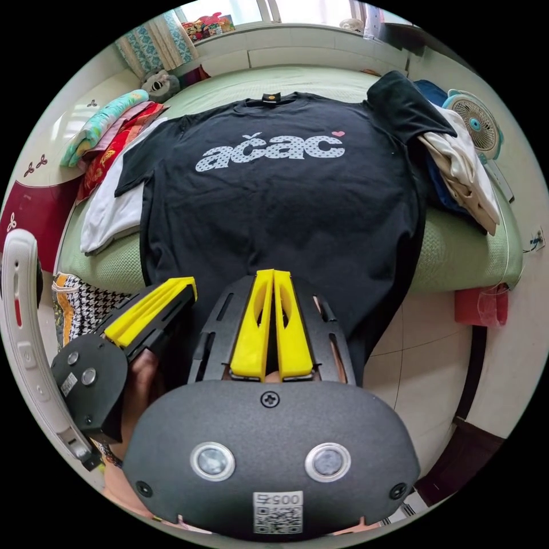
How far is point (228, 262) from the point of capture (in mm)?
233

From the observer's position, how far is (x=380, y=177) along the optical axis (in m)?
0.22

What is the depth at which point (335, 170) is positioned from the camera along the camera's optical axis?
0.24m

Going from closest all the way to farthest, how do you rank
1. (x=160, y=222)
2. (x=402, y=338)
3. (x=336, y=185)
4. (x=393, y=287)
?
(x=393, y=287) < (x=336, y=185) < (x=160, y=222) < (x=402, y=338)

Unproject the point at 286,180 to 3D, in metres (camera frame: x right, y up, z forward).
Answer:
(0.019, 0.168, 0.244)

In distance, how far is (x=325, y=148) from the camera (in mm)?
254

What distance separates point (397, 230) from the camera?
0.19 metres

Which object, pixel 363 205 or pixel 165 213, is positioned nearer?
pixel 363 205

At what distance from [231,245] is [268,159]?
7.64 inches

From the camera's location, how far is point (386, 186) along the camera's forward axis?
0.21 m

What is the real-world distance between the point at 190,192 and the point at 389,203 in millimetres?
370

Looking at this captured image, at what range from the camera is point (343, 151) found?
24.6 centimetres

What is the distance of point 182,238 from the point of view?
258mm

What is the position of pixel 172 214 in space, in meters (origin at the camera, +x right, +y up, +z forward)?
(-0.211, 0.132, 0.272)

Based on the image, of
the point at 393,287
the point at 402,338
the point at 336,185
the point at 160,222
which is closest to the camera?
the point at 393,287

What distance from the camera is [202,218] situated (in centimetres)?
25.7

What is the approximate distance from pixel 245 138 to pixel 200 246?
0.28 meters

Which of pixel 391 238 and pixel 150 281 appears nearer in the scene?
pixel 391 238

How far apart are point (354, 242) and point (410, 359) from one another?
0.80 metres

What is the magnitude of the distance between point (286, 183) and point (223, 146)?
0.21 metres

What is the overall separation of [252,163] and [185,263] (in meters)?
0.23

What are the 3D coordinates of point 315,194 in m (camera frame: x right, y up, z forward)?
(0.063, 0.134, 0.230)
